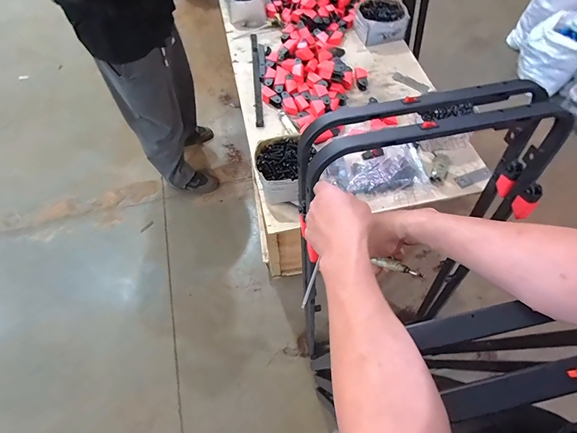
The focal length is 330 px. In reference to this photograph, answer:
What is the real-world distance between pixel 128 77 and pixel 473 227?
126.3cm

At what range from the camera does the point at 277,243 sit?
113.4cm

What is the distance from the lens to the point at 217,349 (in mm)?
1341

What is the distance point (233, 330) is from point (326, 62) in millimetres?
1081

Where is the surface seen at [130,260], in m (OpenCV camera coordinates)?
(-0.765, 0.213, 1.580)

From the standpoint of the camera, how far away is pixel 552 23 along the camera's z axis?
6.334 ft

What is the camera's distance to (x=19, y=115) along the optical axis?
2.05m

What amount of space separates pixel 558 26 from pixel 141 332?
2762 mm

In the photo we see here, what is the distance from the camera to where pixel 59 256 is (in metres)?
1.61

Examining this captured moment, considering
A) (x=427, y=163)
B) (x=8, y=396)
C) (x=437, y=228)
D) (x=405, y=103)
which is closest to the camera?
(x=437, y=228)

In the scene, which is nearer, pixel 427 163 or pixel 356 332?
pixel 356 332

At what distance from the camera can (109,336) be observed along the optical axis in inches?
55.03

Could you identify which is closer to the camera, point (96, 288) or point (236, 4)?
point (236, 4)

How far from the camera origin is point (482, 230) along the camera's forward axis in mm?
389

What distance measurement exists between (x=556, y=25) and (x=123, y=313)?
9.183 ft

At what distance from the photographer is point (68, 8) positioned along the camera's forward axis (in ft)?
3.50

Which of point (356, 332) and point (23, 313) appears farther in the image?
point (23, 313)

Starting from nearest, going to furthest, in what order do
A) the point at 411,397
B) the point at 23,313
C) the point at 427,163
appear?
1. the point at 411,397
2. the point at 427,163
3. the point at 23,313

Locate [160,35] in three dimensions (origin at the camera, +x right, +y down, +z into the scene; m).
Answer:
(-0.479, -0.680, 1.224)

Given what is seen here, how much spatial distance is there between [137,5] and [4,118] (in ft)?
5.20

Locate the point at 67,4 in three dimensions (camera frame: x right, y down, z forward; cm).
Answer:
(-71.3, -68.3, 104.9)

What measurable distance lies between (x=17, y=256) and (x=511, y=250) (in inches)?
78.44

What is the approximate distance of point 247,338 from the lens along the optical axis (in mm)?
1366
